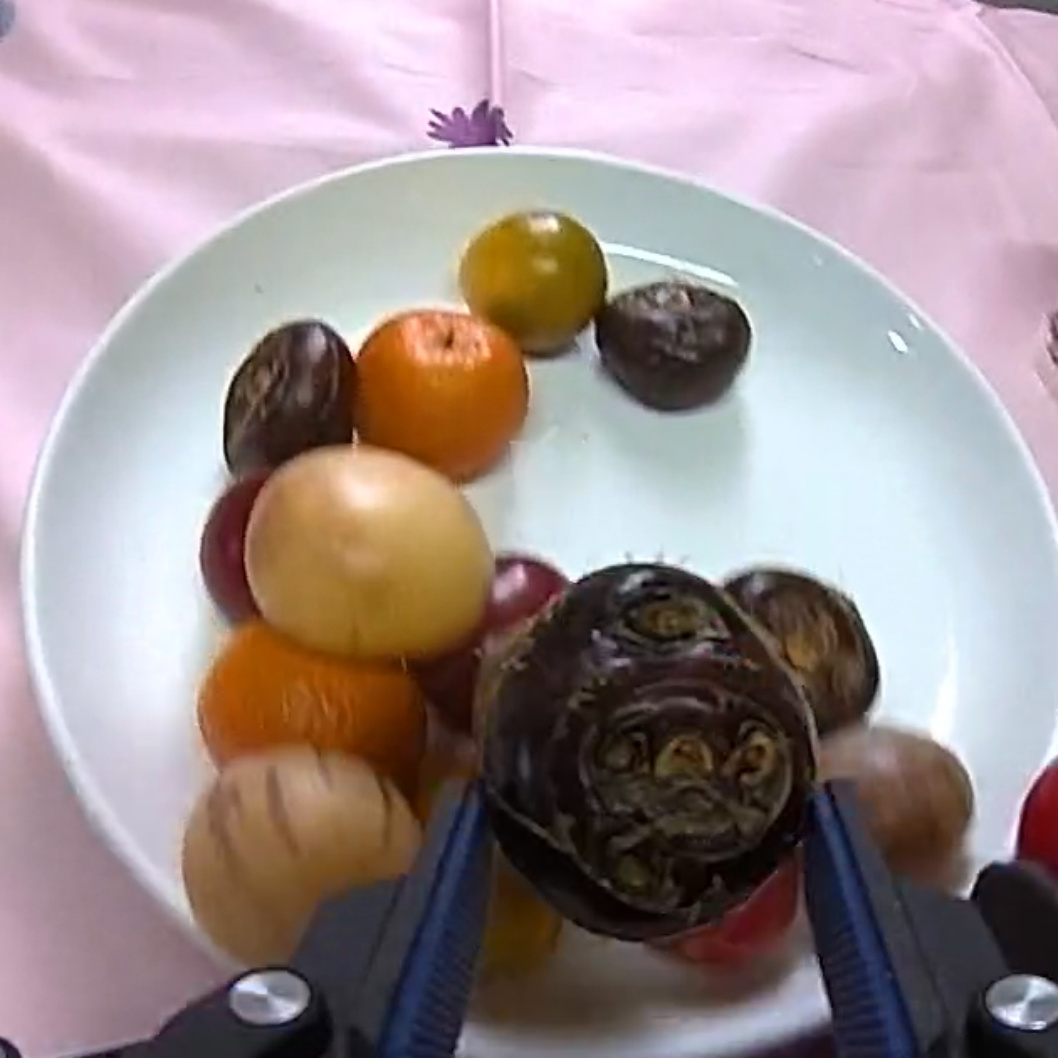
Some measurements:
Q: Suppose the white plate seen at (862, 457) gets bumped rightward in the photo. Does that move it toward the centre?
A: no
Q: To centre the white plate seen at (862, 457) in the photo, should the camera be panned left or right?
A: right
